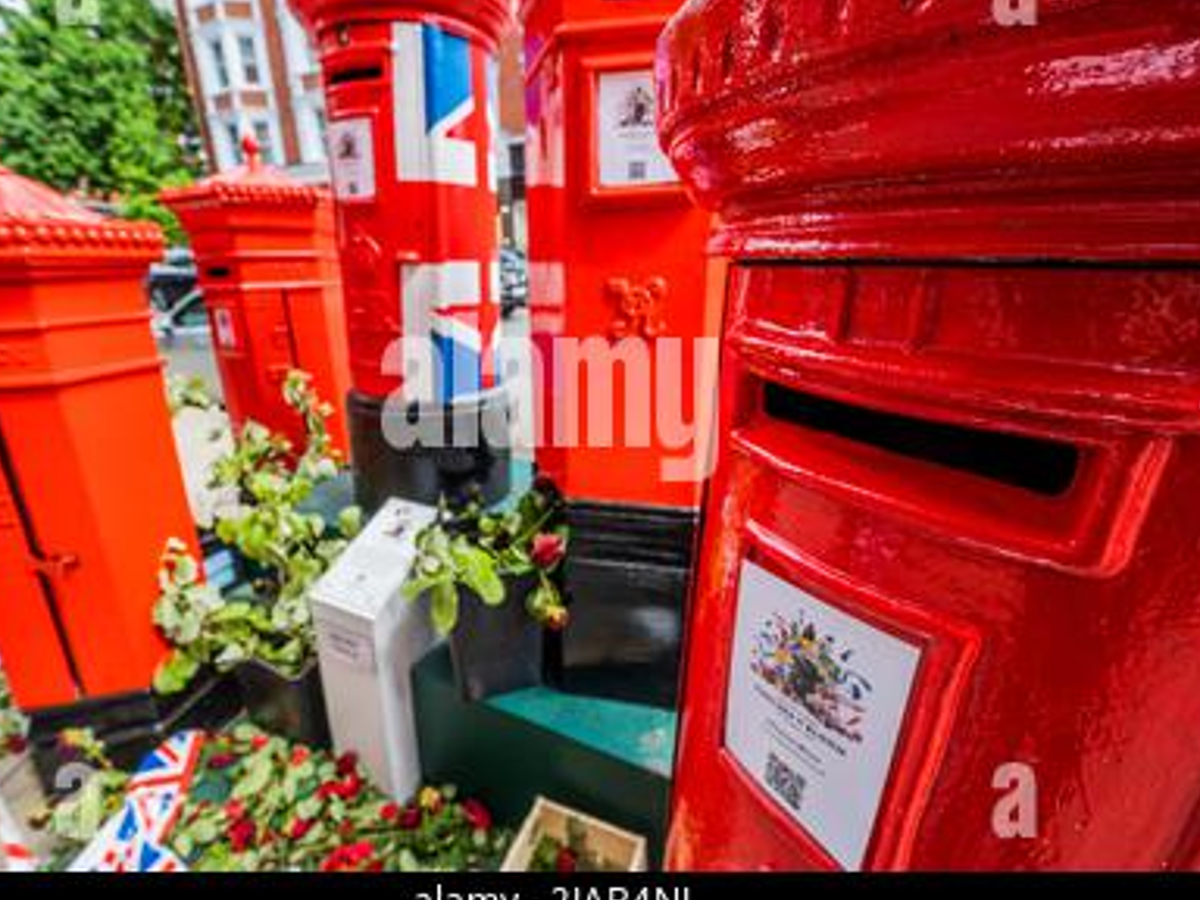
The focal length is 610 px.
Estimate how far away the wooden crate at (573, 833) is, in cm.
150.4
